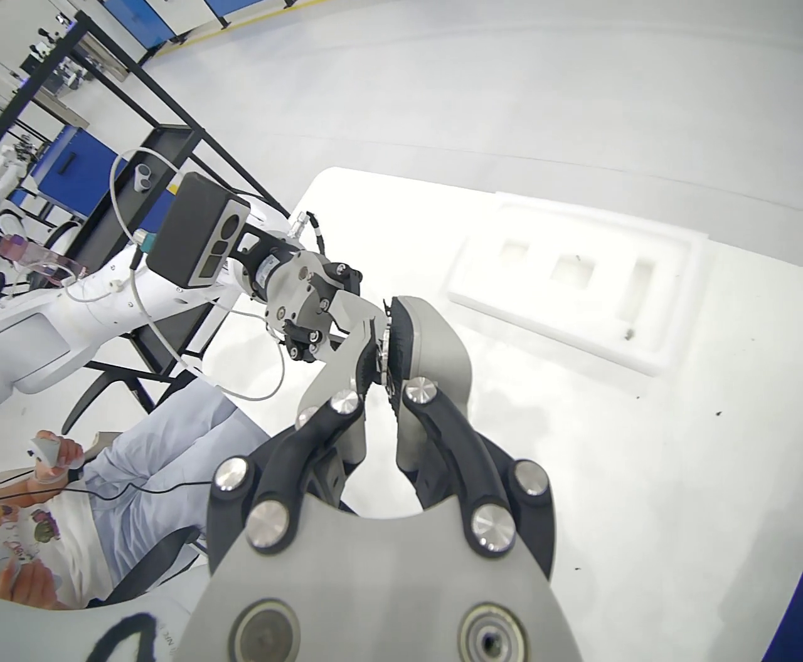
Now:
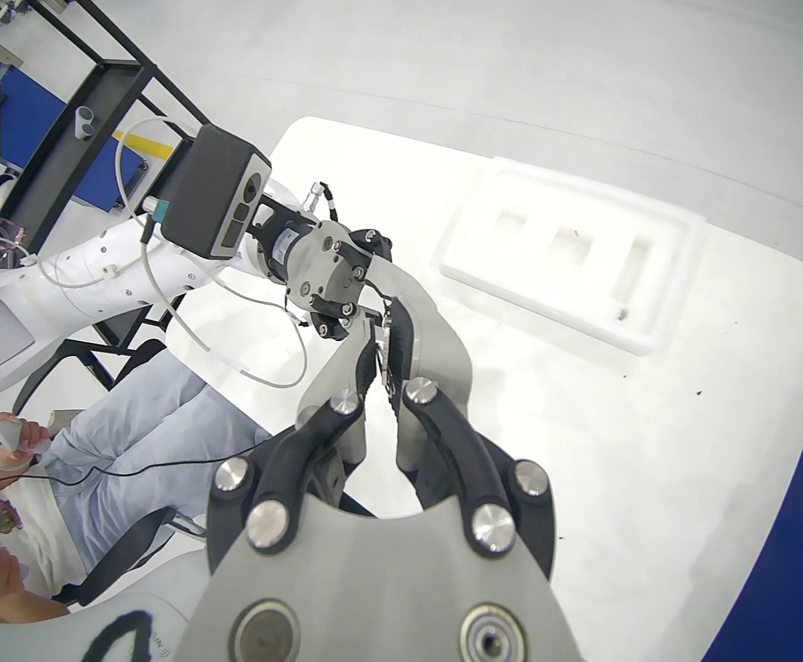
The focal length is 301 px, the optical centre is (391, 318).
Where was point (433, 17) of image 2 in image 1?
[449, 72]
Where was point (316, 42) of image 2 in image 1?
[345, 102]
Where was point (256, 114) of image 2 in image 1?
[292, 167]
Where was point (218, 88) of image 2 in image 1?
[259, 146]
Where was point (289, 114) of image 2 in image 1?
[321, 165]
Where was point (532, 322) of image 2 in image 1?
[540, 344]
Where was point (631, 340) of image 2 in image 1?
[638, 358]
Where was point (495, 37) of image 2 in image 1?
[508, 85]
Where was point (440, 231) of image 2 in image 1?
[450, 261]
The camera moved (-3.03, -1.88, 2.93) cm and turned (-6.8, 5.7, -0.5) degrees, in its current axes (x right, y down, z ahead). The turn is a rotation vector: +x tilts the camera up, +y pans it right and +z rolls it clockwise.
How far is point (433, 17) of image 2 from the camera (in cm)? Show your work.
In image 1: (449, 72)
Lens distortion: too large to triangulate
Depth by eye: about 142.4 cm
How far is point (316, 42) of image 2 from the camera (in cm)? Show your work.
In image 1: (345, 102)
Lens distortion: too large to triangulate
Depth by eye: about 161.2 cm
